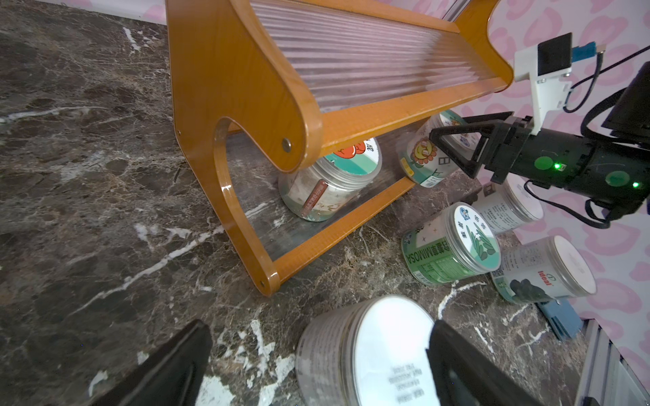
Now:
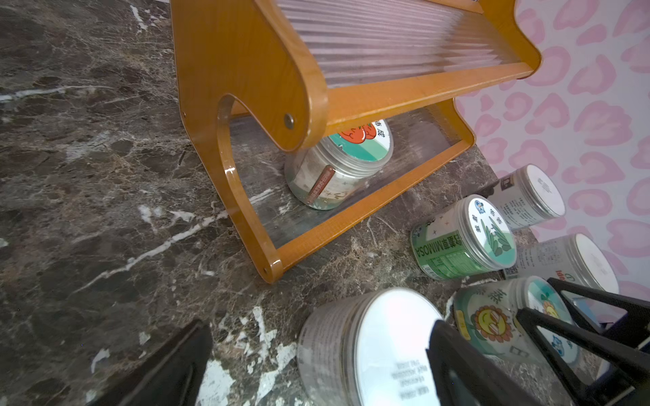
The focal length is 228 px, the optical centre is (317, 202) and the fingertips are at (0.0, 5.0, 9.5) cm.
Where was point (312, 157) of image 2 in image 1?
[306, 172]
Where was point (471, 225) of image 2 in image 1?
[457, 231]
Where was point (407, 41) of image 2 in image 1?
[390, 63]
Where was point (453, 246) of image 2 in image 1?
[442, 252]
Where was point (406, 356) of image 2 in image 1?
[401, 361]
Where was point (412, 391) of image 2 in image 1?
[409, 395]
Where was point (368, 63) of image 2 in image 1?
[356, 86]
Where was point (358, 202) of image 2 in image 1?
[350, 212]
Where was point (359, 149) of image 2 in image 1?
[350, 164]
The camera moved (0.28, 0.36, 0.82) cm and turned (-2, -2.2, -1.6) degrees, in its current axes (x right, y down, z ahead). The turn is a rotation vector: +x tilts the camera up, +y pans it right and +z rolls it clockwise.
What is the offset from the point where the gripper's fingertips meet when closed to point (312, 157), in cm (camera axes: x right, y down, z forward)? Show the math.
In image 1: (306, 172)
Lens distortion: small
With the camera's turn undone = (306, 172) rotated by (2, 2.2, 1.6) degrees = (316, 164)
Disparity in y = 164 - 157 = 7 px, too small to triangulate
Depth ≈ 20.2 cm
Right of the camera ≈ -0.5 cm
Down from the camera ≈ -3.8 cm
Offset = (right, down, depth) - fingertips = (-0.5, -3.8, 20.2) - (0.0, 5.0, 9.5) = (-0.5, -8.8, 10.7) cm
Would the fingertips close on that exact spot? no
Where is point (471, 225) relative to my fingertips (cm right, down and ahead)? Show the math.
In image 1: (457, 231)
Lens distortion: small
With the camera's turn undone = (457, 231) rotated by (2, 2.2, 1.6) degrees = (468, 228)
Disparity in x = 468 - 471 = -3 px, too small to triangulate
Depth ≈ 25.0 cm
Right of the camera = (x - centre x) × depth / focal length = (471 - 317) × 25.0 / 228 = 16.9 cm
Down from the camera = (y - centre y) × depth / focal length = (225 - 202) × 25.0 / 228 = 2.5 cm
Offset = (right, down, depth) - fingertips = (16.9, 2.5, 25.0) - (0.0, 5.0, 9.5) = (16.9, -2.5, 15.5) cm
Would the fingertips close on that exact spot? no
